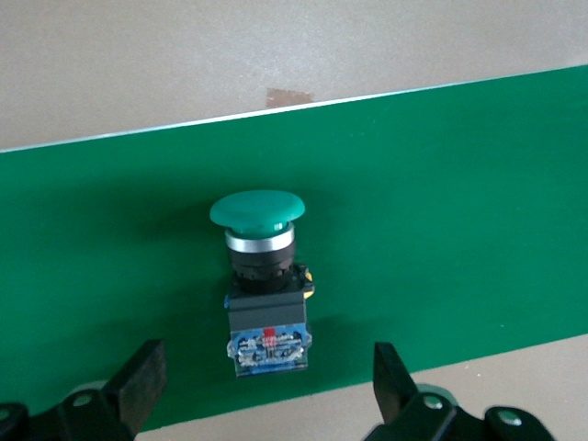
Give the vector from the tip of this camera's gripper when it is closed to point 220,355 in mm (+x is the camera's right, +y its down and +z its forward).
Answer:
(-27, 7, 13)

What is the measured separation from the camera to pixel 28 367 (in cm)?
16.6

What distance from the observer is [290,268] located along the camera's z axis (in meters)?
0.160

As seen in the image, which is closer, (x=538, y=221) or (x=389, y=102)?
(x=389, y=102)

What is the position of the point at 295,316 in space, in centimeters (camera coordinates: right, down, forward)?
(0.0, 4.1, 15.4)

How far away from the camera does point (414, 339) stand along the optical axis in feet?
0.620

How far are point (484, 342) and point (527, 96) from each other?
0.129 meters

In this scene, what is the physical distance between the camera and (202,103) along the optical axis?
0.703 ft

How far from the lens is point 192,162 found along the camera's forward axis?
0.507 feet

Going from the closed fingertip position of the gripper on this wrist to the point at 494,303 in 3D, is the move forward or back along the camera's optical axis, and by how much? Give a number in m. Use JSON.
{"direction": "forward", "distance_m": 0.027}

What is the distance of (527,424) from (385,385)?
0.151 ft

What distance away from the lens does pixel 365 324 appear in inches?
7.22

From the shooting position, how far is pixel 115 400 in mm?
113

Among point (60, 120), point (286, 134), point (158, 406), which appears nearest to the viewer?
point (286, 134)

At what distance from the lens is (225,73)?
0.212 metres

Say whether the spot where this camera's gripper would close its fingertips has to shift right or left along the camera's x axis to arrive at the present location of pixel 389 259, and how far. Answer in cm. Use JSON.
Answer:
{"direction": "right", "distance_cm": 5.7}

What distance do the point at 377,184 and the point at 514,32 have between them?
157mm

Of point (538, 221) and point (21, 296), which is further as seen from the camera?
point (538, 221)

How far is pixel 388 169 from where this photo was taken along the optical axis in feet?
0.545

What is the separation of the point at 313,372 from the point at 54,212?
0.145 metres

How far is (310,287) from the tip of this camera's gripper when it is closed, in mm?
34

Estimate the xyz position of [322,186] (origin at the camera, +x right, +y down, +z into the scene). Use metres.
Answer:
(0.012, -0.017, 0.164)

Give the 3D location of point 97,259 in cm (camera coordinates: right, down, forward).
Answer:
(-8.9, 1.7, 15.9)

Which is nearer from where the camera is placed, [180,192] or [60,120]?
[180,192]

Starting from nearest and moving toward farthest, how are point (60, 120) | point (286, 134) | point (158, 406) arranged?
point (286, 134)
point (158, 406)
point (60, 120)

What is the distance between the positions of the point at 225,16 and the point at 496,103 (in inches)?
6.06

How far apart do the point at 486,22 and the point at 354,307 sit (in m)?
0.197
